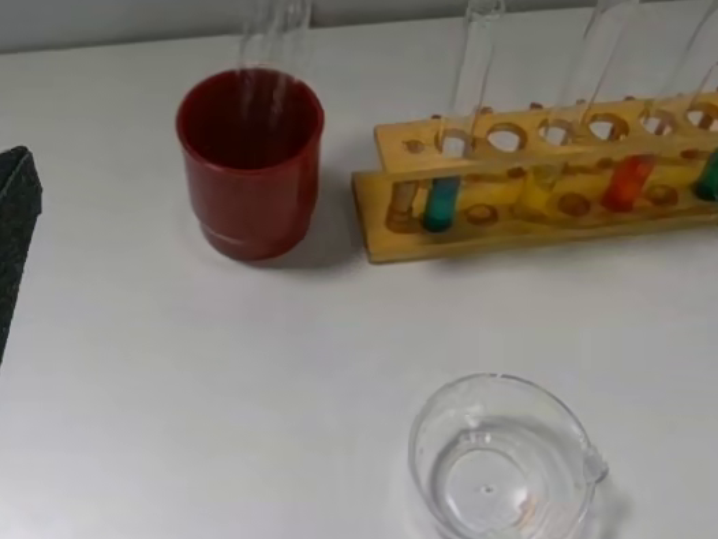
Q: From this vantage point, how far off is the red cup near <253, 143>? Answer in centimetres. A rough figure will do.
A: It's about 53 cm away.
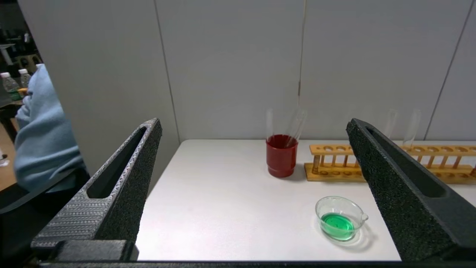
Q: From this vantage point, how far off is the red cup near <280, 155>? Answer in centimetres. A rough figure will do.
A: It's about 59 cm away.
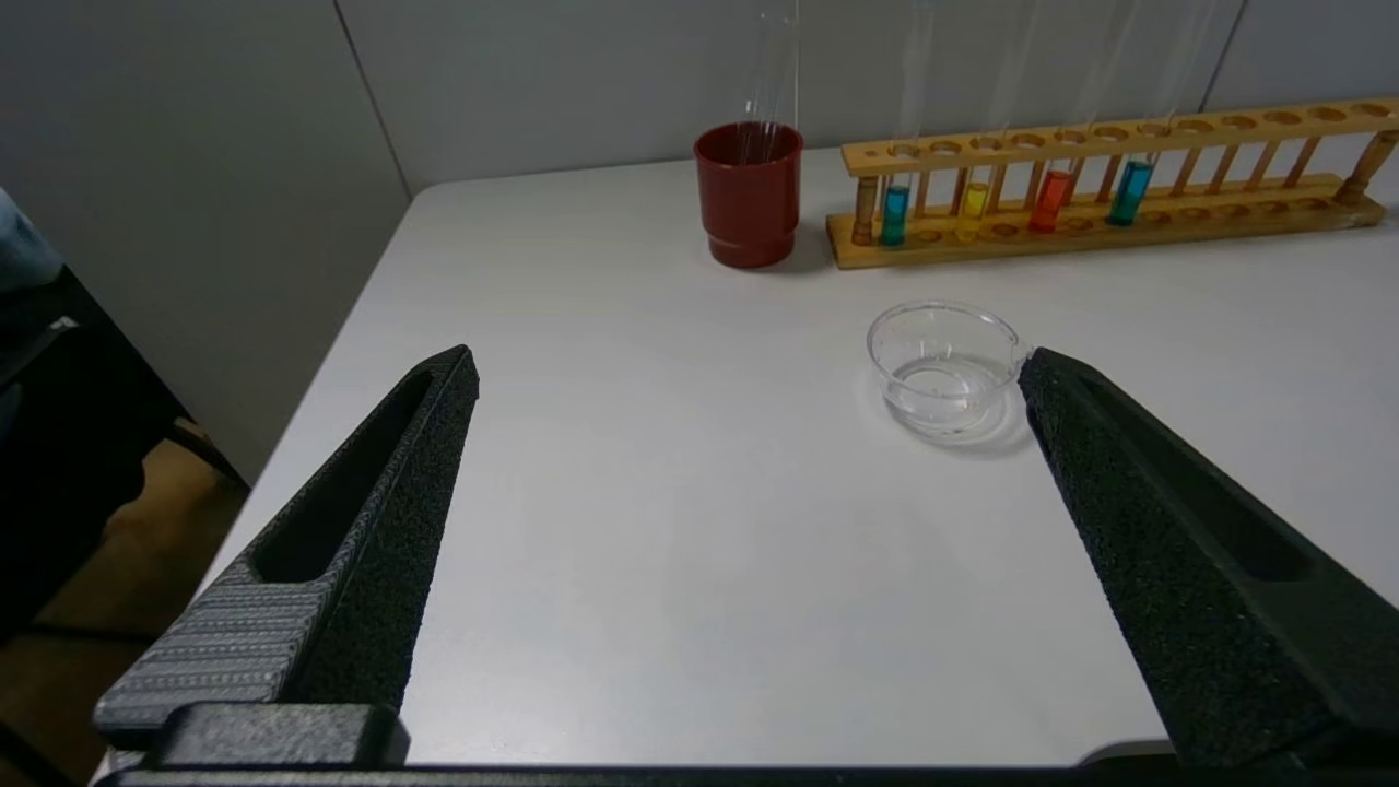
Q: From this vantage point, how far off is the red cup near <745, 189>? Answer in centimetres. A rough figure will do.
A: It's about 51 cm away.
